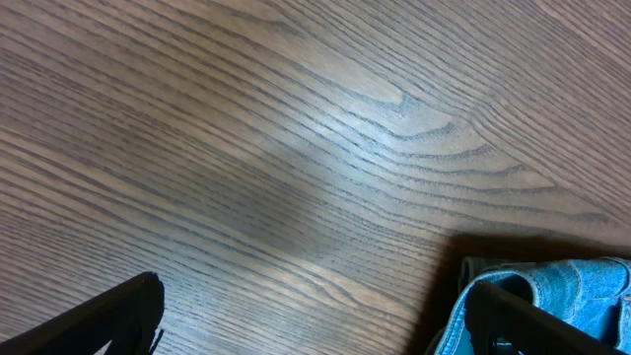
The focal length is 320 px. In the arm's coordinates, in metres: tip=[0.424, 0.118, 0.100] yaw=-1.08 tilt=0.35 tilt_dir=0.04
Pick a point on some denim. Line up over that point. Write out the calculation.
Denim: at (577, 289)
Spot straight below the gripper: (288, 208)
Gap right in the picture ≈ 0.178 m
Gap up in the picture ≈ -0.050 m
Picture right, in the arm's axes = (cos(yaw), sin(yaw)) = (cos(-1.08), sin(-1.08)) = (0.471, -0.882)
Picture up, in the arm's axes = (-sin(yaw), cos(yaw)) = (0.882, 0.471)
Move = gap right * picture right + gap up * picture up = 0.178 * (0.471, -0.882) + (-0.050) * (0.882, 0.471) = (0.040, -0.181) m
Goal = tip + move = (0.424, 0.118) + (0.040, -0.181) = (0.464, -0.063) m
Distance to move = sqrt(0.040^2 + (-0.181)^2) = 0.185 m
Lined up before moving (within 0.02 m)? 0.185 >= 0.02, so no
